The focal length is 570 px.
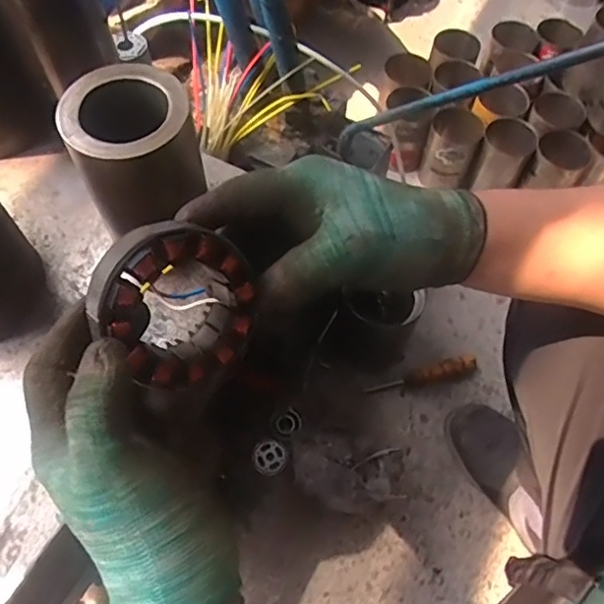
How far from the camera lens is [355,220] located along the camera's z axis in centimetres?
29.8

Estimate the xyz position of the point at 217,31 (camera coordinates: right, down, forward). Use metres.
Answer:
(-0.092, -0.295, 0.622)

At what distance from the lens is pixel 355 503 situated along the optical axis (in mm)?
763

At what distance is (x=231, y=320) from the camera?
0.320 meters

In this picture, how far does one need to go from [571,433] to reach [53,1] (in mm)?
503

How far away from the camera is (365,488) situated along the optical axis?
30.27 inches

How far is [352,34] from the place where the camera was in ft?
4.311

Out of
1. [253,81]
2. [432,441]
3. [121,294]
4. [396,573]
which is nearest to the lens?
[121,294]

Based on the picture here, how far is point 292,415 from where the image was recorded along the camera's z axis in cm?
85.3

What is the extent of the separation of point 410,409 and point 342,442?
12.9 centimetres

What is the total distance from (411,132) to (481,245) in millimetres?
754

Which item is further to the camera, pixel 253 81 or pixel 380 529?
pixel 380 529

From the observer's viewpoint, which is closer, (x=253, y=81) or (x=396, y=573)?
(x=253, y=81)

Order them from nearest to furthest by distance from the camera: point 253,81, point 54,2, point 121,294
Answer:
point 121,294 < point 54,2 < point 253,81

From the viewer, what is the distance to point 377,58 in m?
1.306

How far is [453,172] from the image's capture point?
103.0 centimetres

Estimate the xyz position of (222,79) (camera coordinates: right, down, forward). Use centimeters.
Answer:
(-8.8, -24.9, 63.5)

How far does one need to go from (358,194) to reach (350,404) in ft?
2.008

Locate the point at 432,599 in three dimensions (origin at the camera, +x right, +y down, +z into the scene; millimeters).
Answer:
(174, 396, 757)

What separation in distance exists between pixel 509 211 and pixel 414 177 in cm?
79.3

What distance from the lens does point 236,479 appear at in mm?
805

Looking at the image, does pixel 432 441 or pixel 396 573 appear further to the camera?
pixel 432 441

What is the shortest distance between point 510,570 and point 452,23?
123.7 centimetres
